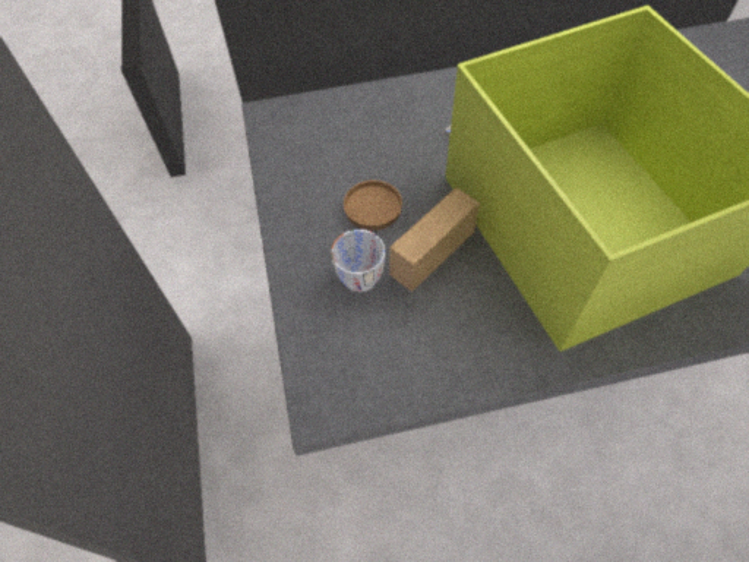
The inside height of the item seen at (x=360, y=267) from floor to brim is 56 mm.
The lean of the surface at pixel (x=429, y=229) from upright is 90°.
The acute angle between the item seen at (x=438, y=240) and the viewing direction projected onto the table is 45°.
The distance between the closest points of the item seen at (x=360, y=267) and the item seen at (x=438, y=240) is 6 mm.
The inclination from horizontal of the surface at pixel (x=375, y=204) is 0°.
